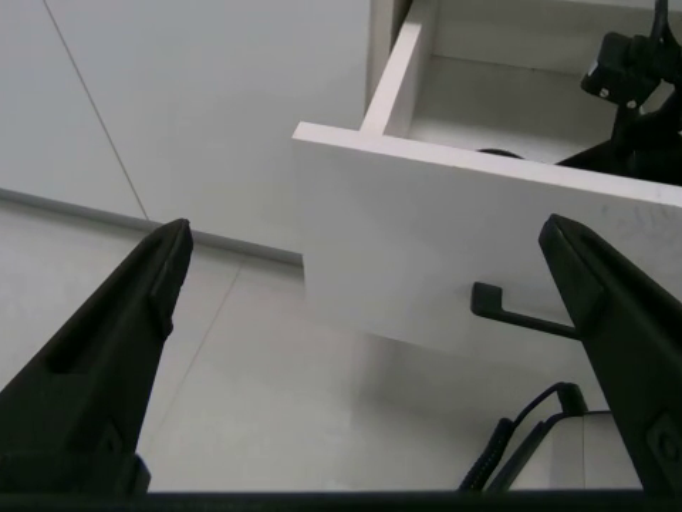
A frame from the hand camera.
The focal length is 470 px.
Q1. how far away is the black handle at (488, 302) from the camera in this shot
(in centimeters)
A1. 32.6

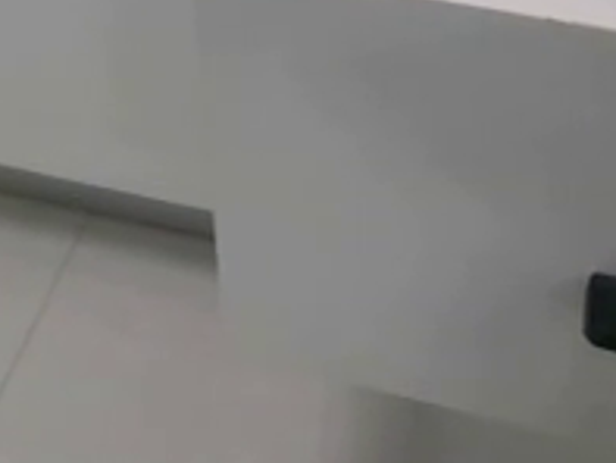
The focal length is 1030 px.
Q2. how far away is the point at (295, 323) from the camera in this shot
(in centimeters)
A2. 41.0

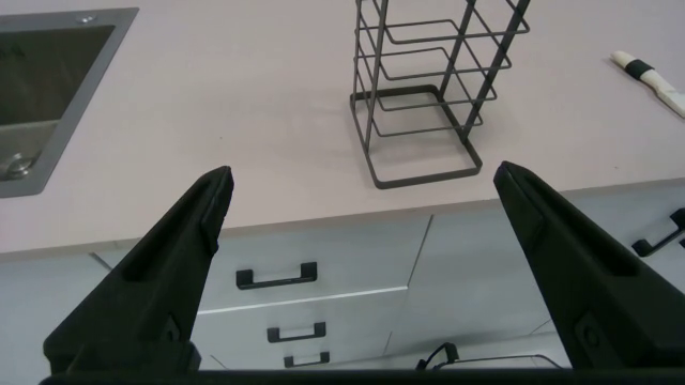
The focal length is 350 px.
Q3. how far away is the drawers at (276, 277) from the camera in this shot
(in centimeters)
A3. 46.9

